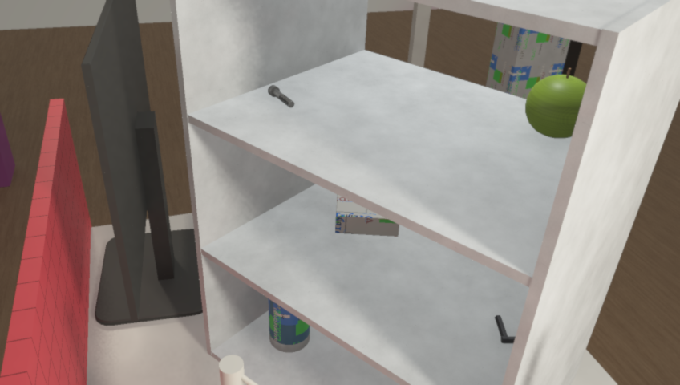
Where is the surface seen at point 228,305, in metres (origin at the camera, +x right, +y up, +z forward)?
(-0.155, -0.158, 0.823)

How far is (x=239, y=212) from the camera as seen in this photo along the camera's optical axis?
30.13 inches

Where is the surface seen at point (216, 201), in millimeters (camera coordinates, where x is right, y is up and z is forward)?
(-152, -11, 724)

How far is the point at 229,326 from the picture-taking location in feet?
2.765

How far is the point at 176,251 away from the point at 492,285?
56.0 cm

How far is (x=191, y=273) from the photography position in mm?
968

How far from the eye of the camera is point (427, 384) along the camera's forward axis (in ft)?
1.873

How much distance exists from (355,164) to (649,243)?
95.39 inches

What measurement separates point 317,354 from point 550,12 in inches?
23.80

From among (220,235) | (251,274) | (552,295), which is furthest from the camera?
(220,235)

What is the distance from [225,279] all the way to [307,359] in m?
0.162

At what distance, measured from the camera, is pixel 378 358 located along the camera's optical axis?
596 mm

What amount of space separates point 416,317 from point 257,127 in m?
0.268

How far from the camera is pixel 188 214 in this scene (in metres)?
1.129

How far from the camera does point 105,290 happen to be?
3.036 ft

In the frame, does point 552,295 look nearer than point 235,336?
Yes

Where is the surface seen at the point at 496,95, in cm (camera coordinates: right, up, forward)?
(19.2, 11.9, 72.4)

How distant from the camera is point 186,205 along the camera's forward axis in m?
2.657

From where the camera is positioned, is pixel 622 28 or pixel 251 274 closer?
pixel 622 28

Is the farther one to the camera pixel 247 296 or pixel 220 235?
pixel 247 296

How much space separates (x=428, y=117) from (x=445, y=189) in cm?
15.3

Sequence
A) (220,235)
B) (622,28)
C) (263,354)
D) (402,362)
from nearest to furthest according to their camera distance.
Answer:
(622,28) < (402,362) < (220,235) < (263,354)

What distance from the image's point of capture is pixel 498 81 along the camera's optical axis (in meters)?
2.740
